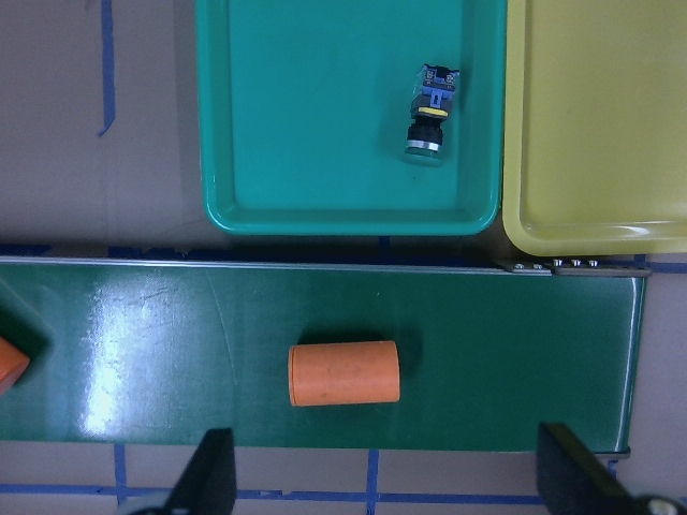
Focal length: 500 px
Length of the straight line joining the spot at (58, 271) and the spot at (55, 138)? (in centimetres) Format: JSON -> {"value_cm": 13}
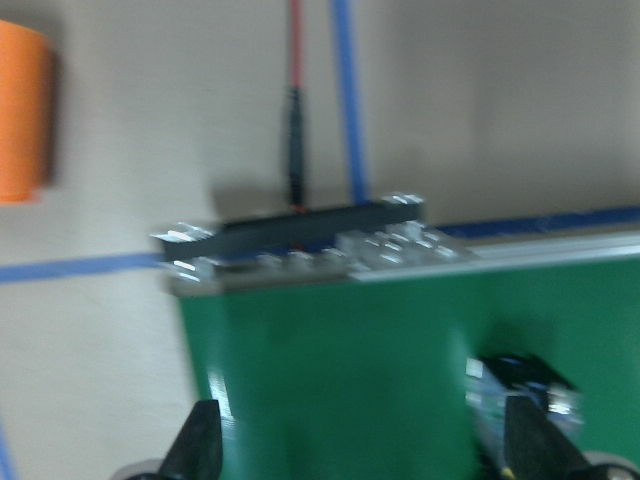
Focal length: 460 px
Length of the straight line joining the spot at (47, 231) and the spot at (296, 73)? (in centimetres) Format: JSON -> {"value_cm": 17}
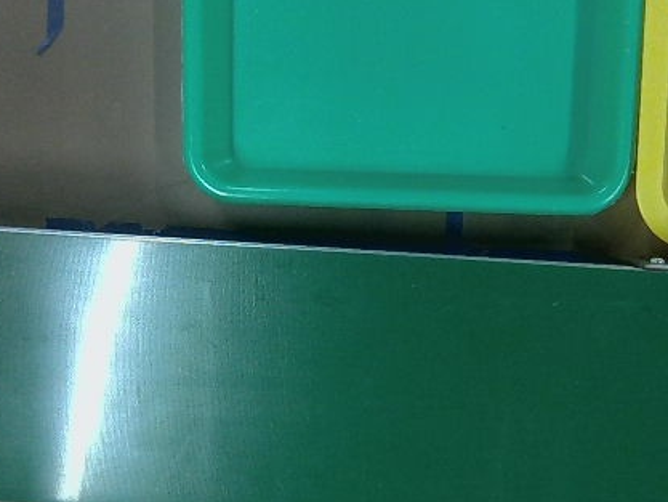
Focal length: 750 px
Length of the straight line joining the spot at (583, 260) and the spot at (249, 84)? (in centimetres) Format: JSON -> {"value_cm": 22}
